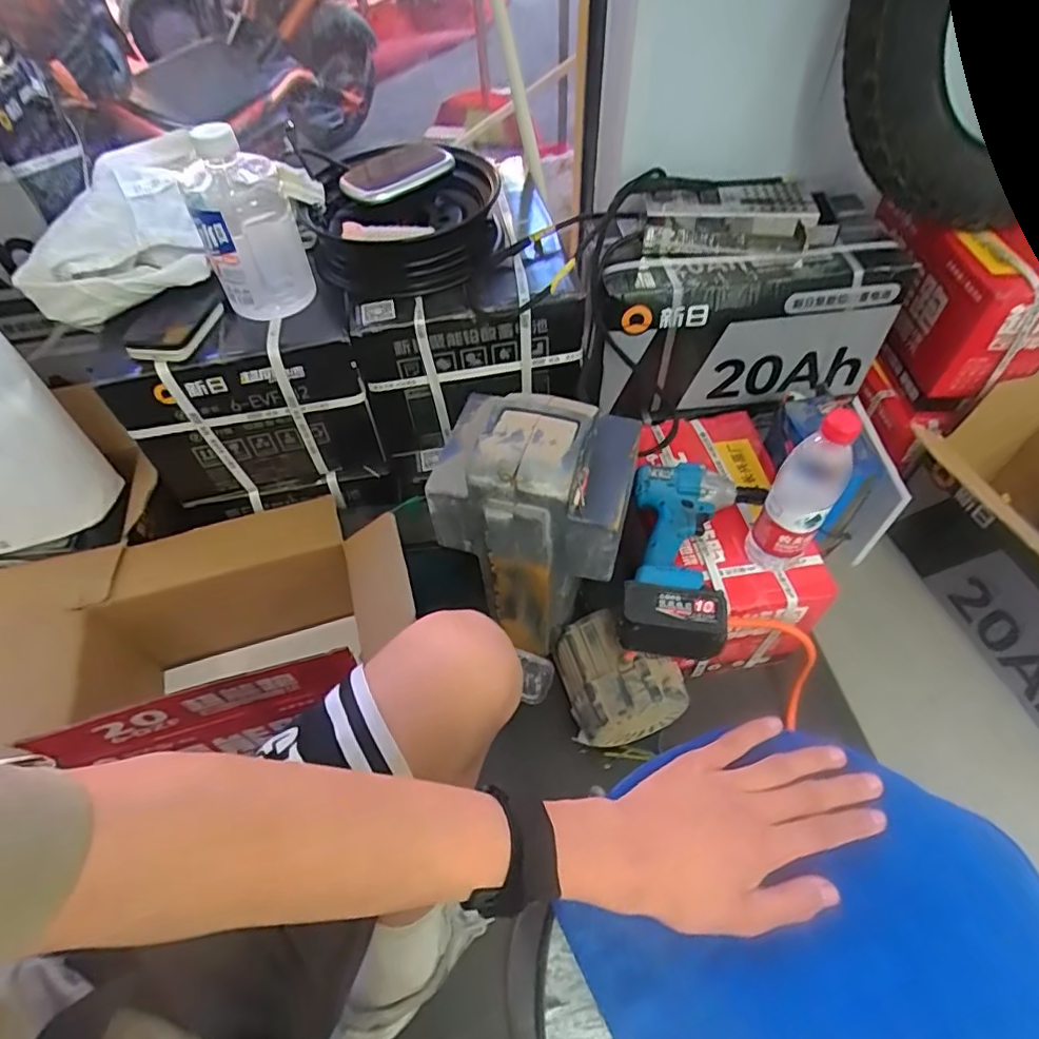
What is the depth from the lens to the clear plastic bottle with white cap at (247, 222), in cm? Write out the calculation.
Edge pixels: (206, 123), (282, 320)
True size across the view ~ 22.4 cm
Apparent size = sqrt((282 - 206)**2 + (320 - 123)**2) = 211 px
Focal length ~ 600 px
Depth = focal length * true size / apparent size = 600 * 22.4 / 211 = 63.7 cm
